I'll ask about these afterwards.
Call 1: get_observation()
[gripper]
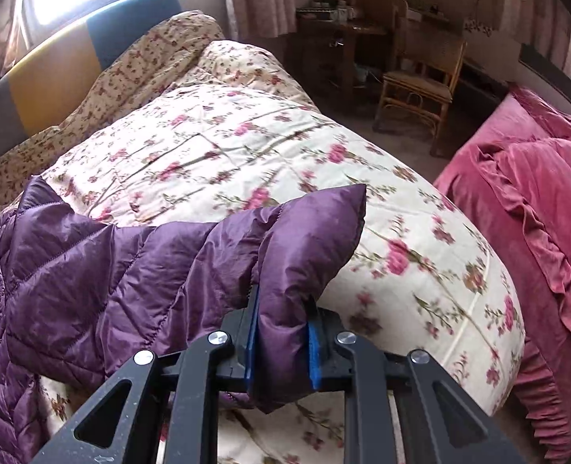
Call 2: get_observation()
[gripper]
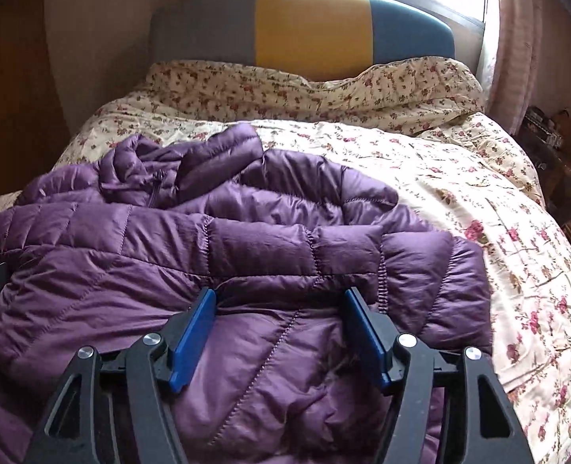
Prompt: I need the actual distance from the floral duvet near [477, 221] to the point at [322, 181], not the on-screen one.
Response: About 17.3 cm

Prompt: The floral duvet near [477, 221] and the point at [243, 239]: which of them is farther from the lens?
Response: The floral duvet near [477, 221]

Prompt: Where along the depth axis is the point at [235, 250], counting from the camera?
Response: About 12.3 cm

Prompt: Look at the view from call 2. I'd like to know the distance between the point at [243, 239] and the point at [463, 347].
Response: About 13.7 cm

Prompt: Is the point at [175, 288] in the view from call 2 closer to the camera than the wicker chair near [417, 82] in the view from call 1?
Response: Yes

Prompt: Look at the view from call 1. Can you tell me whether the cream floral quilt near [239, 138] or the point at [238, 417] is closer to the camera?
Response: The point at [238, 417]

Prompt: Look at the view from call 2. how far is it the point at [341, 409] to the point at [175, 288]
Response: About 9.6 cm

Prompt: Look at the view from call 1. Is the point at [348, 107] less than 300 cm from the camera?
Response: Yes

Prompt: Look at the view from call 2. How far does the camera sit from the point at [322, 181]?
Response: About 18.1 cm

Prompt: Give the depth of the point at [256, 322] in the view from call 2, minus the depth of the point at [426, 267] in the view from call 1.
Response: -5.5 cm

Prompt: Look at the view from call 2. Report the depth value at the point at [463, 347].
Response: About 9.5 cm

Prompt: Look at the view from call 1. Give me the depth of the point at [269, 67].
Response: About 54.4 cm

